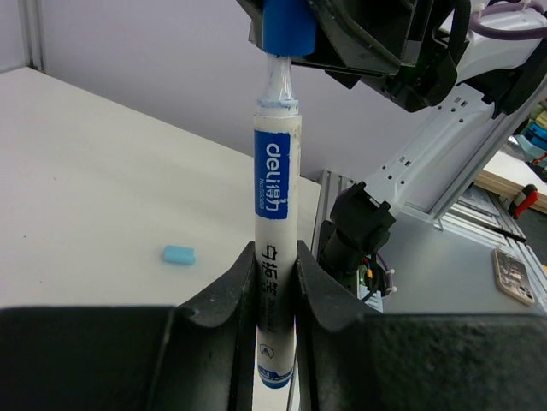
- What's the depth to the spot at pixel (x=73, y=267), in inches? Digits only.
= 16.3
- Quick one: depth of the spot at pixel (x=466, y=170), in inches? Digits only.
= 29.4
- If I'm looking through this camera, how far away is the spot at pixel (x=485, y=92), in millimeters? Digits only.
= 428
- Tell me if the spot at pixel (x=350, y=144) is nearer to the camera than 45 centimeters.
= no
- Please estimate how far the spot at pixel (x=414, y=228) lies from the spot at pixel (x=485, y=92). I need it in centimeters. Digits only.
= 38.3
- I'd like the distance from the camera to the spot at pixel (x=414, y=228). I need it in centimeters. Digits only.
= 75.5
